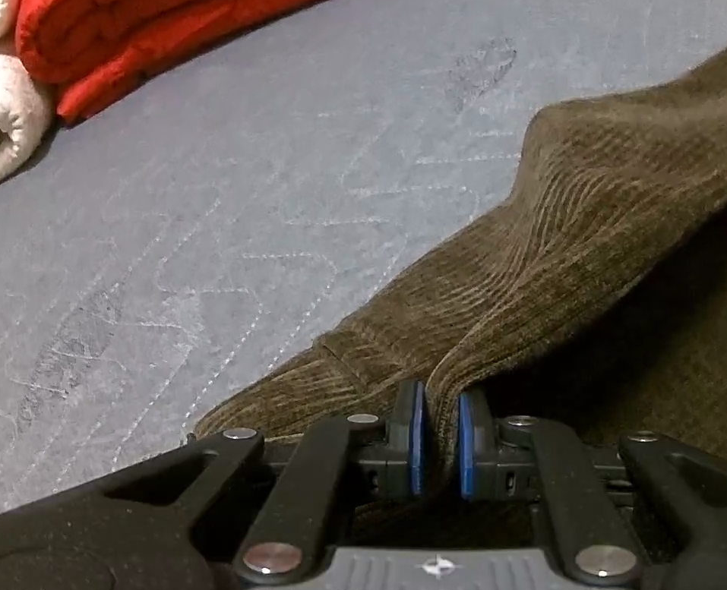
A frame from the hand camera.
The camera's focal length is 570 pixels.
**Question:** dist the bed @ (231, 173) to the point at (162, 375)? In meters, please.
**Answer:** approximately 0.21m

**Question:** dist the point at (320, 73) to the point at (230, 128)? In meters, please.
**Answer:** approximately 0.11m

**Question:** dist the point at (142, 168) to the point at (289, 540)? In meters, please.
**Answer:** approximately 0.54m

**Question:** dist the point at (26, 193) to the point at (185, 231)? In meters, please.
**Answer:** approximately 0.36m

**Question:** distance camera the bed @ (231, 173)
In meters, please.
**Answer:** approximately 0.47m

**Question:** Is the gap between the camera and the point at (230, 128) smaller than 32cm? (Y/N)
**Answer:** N

